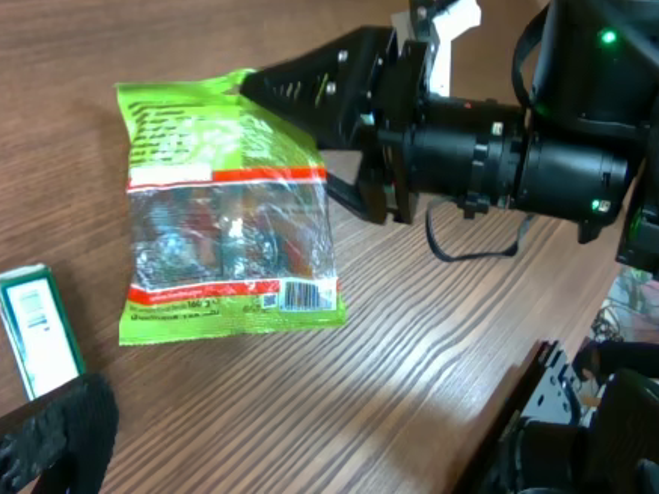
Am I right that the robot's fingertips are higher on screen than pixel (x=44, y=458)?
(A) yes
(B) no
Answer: (A)
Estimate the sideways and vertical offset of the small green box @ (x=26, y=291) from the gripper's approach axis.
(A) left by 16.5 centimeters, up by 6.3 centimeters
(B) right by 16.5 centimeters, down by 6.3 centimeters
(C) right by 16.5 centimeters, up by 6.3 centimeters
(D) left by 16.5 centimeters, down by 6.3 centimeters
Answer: (D)
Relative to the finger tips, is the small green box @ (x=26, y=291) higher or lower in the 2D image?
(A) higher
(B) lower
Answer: (A)
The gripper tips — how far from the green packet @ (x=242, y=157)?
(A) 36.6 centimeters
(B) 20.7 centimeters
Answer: (B)
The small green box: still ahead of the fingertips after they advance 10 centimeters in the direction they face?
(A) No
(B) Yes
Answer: (B)
